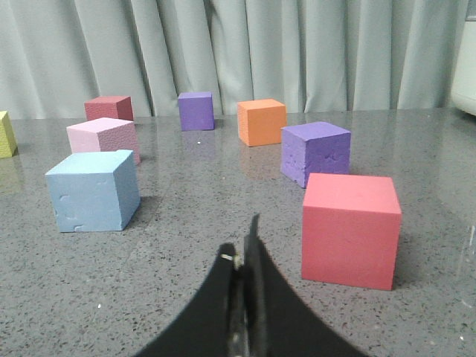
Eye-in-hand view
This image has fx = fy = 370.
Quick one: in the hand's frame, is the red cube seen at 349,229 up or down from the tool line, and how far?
In the gripper's own frame, the vertical correction needed to align with the red cube seen at 349,229 is 5.1 centimetres down.

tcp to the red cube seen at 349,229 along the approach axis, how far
To be level with the red cube seen at 349,229, the gripper must still advance 11.5 centimetres.

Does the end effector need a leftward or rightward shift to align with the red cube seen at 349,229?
To line up with the red cube seen at 349,229, the gripper must shift right.

